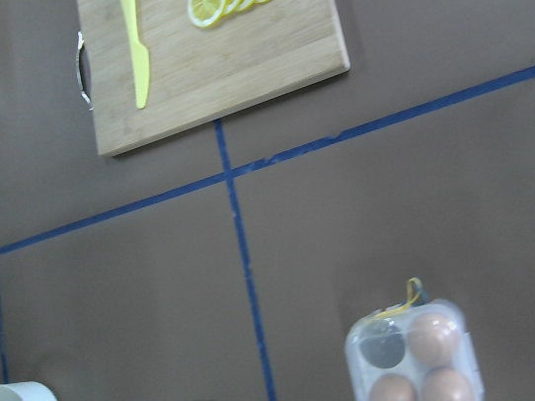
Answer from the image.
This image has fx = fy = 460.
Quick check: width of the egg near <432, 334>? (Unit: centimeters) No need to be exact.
4

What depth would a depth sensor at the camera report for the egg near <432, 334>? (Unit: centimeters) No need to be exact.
37

